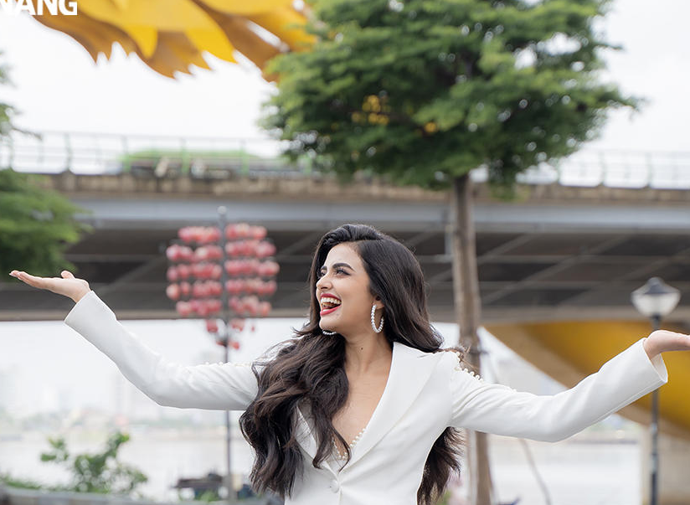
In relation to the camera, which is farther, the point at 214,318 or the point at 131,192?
the point at 131,192

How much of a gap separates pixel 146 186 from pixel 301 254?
546cm

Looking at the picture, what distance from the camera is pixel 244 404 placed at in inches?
110

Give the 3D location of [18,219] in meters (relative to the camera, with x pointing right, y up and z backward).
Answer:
(-5.69, 0.58, -15.85)

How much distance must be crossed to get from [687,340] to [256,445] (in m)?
1.22

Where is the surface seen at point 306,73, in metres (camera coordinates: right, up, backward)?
(-0.62, 2.85, -14.51)

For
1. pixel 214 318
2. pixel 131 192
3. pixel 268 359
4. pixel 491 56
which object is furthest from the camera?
pixel 131 192

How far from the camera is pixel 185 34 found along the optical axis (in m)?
24.9

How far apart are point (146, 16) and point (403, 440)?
22.7 meters

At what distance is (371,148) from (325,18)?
2.29 metres

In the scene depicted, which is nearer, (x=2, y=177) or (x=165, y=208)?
(x=2, y=177)

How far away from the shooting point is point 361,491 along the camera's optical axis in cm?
247

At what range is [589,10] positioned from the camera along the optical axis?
554 inches

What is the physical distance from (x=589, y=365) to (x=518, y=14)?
22.1 m

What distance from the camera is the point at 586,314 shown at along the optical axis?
30.7 meters

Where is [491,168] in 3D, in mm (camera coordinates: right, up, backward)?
(2549, 1460, -15829)

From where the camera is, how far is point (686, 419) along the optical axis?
1219 inches

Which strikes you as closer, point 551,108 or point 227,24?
point 551,108

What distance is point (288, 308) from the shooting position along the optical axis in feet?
97.4

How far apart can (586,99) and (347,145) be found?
384 cm

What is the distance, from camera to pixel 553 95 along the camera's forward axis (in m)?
14.5

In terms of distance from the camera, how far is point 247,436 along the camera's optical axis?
8.68 feet

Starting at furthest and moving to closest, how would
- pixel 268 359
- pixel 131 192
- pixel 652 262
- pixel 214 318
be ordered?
pixel 652 262 → pixel 131 192 → pixel 214 318 → pixel 268 359
